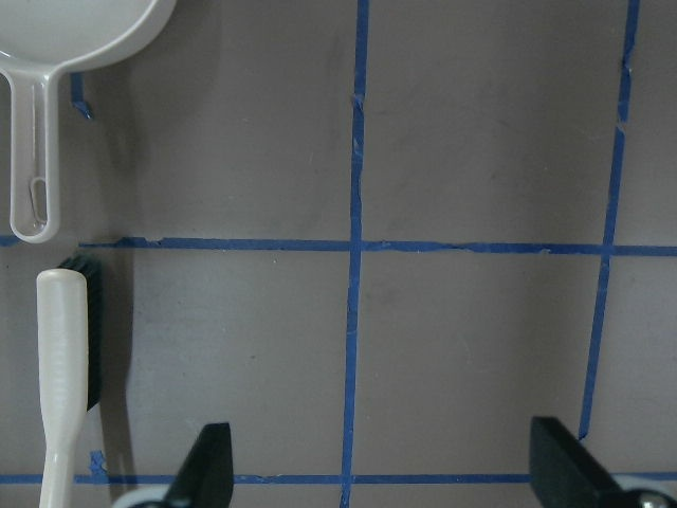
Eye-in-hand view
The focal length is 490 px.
- jaw tip to the handle near (34, 185) distance: 35.8 cm
